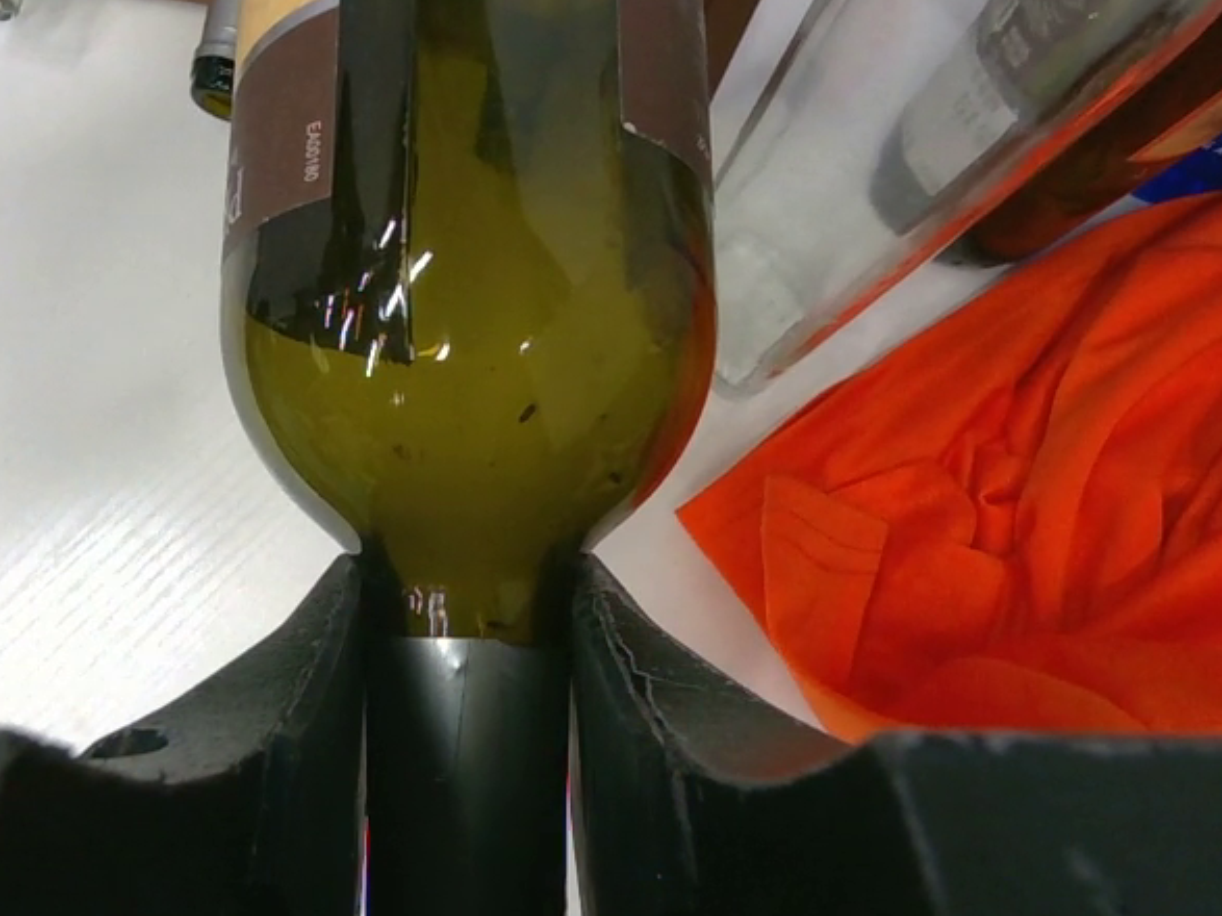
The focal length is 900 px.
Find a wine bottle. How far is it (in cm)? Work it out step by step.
Pixel: (1066, 11)
Edge pixels: (975, 21), (1049, 114)
Span in the image = sqrt((1049 - 975)^2 + (114 - 21)^2) = 119 px
Real span: about 2.0 cm
Distance from the camera = focal length * real span / span in the image = 900 * 2.0 / 119 = 15.1 cm
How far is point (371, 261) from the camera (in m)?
0.109
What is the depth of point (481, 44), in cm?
11.0
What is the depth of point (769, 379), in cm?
29.5
